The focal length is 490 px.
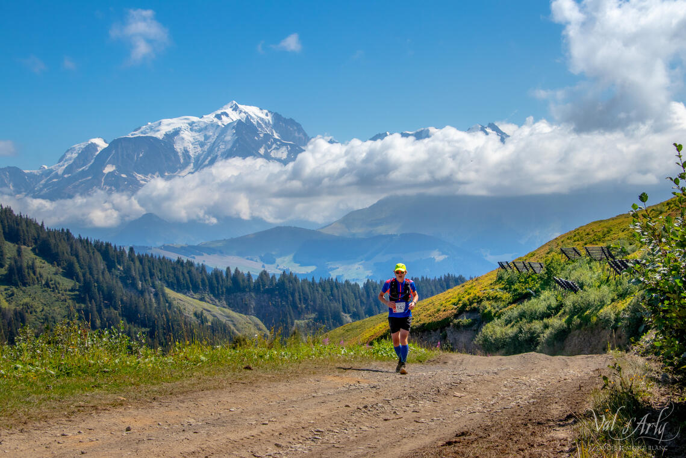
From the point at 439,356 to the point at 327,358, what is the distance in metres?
5.46

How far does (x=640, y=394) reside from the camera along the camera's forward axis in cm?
776

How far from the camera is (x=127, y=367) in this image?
459 inches

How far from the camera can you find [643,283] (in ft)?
24.4

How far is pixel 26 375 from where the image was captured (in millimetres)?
10531

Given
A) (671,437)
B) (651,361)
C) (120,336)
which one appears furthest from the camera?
(120,336)

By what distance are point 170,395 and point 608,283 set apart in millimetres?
21734

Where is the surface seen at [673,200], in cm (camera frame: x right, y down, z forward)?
(2922, -253, 4356)

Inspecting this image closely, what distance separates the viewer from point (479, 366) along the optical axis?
51.4 feet

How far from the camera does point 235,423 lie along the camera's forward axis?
26.6 ft

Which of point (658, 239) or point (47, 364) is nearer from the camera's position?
point (658, 239)

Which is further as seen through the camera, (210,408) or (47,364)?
(47,364)

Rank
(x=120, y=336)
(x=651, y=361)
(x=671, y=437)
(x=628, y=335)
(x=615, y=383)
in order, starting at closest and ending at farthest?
(x=671, y=437), (x=615, y=383), (x=651, y=361), (x=120, y=336), (x=628, y=335)

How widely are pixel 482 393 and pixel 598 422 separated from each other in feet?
10.7

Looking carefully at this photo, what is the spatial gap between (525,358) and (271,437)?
36.0 ft

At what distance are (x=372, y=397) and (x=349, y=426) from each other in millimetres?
1881

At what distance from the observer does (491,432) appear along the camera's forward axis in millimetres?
7203

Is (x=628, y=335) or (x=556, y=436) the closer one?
(x=556, y=436)

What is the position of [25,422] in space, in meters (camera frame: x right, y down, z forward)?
(-5.07, 3.08, 7.86)

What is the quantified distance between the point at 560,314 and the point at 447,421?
60.9ft

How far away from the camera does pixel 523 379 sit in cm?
1148

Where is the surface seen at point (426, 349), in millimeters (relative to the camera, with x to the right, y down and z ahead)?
(3529, 5101, 20891)

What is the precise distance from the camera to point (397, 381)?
11.7m
